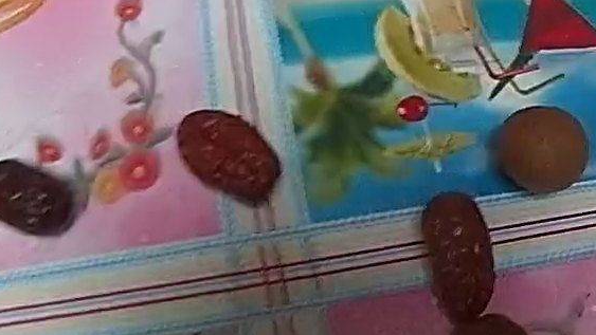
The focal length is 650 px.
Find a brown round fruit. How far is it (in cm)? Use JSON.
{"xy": [540, 141], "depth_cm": 16.2}
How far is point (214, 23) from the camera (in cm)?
18.6
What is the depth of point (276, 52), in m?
0.18
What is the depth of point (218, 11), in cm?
18.8
